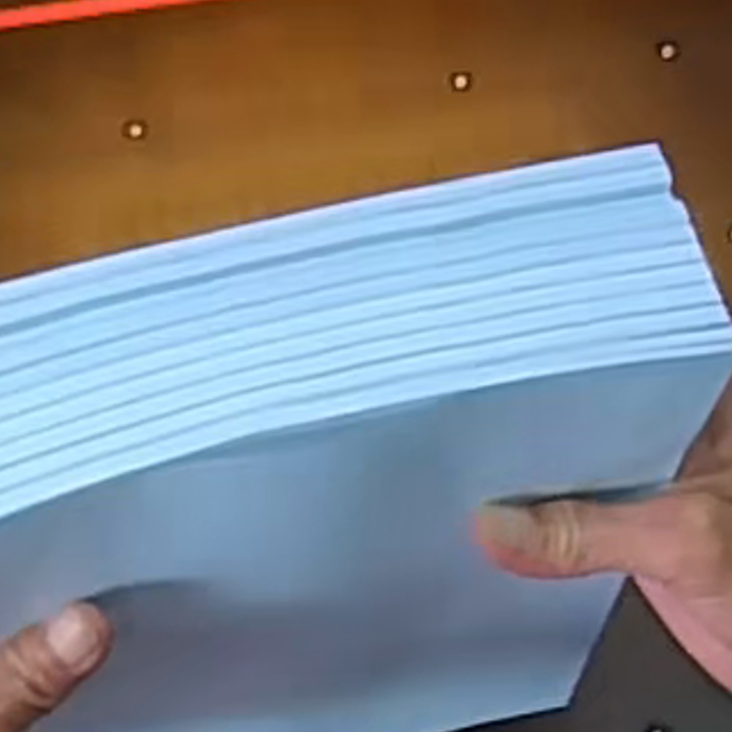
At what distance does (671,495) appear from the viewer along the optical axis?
0.397 metres

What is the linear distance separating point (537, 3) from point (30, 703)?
0.554 m

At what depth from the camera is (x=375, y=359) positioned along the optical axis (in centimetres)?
35.2

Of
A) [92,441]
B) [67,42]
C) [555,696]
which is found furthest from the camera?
[67,42]

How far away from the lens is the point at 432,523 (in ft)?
1.347

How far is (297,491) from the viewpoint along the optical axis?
0.365 metres

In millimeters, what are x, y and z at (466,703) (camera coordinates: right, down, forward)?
(37, 125, 550)

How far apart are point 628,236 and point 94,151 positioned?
467 millimetres

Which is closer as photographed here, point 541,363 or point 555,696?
point 541,363

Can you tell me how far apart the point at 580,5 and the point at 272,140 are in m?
0.188

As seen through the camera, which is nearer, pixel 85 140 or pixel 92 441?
pixel 92 441

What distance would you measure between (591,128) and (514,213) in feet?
1.481

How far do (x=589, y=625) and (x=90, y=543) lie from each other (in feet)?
0.703

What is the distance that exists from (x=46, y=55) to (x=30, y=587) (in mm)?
469

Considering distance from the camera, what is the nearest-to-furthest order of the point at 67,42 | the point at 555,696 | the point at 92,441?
the point at 92,441 < the point at 555,696 < the point at 67,42

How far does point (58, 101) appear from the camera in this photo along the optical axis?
0.771m

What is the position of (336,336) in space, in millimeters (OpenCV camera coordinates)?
(-7, -7, 353)

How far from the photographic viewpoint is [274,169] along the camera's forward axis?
792mm

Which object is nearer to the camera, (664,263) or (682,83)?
(664,263)

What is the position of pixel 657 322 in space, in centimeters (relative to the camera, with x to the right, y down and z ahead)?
(6.9, -1.0, 35.5)

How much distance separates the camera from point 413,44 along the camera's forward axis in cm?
79.5

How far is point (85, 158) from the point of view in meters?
0.774

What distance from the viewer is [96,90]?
77.2 cm
